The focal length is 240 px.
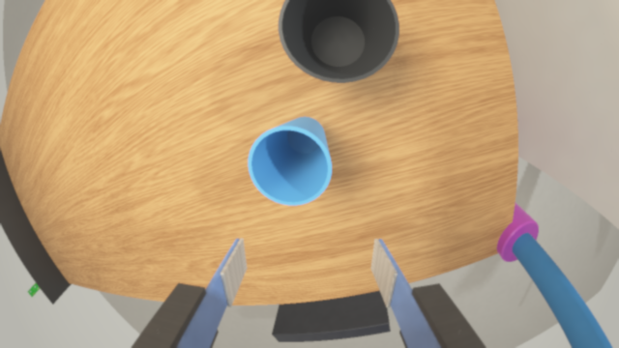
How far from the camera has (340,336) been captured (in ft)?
3.629

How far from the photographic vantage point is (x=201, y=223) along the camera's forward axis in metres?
0.348

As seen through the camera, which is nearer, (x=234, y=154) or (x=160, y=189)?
(x=234, y=154)

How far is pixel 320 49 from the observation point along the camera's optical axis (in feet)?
0.756

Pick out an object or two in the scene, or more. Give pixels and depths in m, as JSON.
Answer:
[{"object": "cup", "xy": [291, 161], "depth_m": 0.254}]

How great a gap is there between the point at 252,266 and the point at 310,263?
0.100 meters

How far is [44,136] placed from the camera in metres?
0.333

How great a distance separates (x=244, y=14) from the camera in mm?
224

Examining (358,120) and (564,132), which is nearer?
(358,120)

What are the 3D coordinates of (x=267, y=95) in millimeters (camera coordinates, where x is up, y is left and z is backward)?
(91, 48, -260)

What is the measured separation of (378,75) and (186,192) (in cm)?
31.0

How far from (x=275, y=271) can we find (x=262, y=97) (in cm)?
27.3

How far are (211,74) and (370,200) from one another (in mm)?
256

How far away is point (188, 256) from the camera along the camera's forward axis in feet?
1.268

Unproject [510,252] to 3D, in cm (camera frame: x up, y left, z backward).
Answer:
(-13.6, -34.5, -28.9)

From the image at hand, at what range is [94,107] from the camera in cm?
28.8

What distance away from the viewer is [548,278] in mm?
184

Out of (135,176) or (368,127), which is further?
(135,176)
